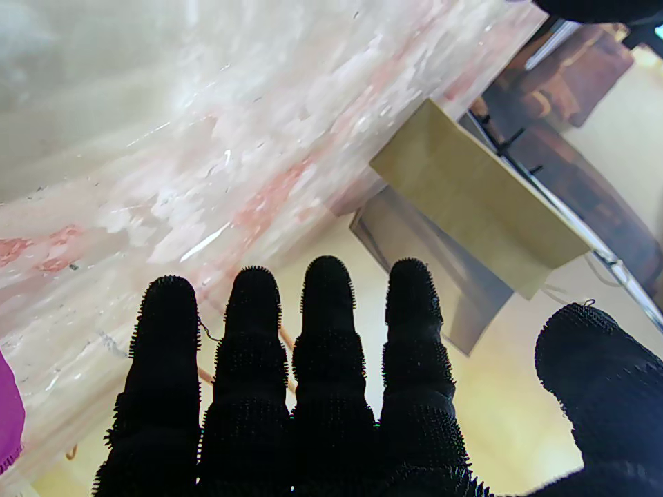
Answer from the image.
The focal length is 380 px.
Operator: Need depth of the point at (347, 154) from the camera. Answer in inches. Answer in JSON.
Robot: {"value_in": 15.5}
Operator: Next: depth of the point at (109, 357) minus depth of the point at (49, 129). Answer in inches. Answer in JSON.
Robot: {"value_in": 7.9}
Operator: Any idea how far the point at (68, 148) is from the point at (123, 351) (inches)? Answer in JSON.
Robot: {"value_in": 10.2}
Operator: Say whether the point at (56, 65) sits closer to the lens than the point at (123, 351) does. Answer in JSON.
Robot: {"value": true}
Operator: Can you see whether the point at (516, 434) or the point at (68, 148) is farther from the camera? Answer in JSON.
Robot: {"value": "point at (516, 434)"}
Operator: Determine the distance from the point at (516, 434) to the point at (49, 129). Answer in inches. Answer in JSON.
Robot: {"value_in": 35.1}
